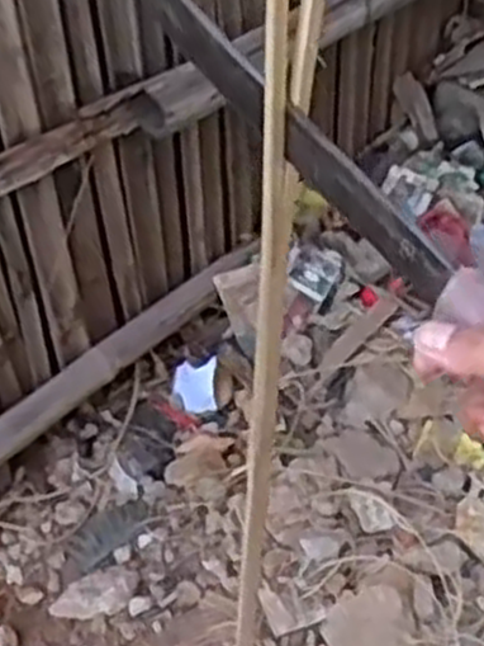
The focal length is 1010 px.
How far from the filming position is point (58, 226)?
3.811 feet

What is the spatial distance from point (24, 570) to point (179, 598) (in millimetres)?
195

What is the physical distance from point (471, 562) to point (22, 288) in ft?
1.95

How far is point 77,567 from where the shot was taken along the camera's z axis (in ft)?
3.86

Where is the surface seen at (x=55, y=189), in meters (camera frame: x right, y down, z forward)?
(-0.205, -0.146, 1.134)

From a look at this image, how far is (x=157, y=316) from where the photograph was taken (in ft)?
4.29

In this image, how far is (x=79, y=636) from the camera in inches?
42.88

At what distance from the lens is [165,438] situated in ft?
4.26

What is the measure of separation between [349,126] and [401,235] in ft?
3.74

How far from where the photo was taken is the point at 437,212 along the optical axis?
1529 millimetres

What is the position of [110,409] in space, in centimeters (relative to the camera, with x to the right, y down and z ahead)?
(-17.0, 11.3, 131.9)

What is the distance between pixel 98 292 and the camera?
4.164ft

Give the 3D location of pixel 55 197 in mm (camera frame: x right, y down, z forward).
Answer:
(-206, -138, 1138)

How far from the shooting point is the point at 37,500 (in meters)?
1.23

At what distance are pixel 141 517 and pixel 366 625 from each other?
30.9 centimetres

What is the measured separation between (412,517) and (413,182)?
607 mm

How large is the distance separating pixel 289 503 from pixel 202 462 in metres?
0.15

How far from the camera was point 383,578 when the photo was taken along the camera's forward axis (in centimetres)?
109.4
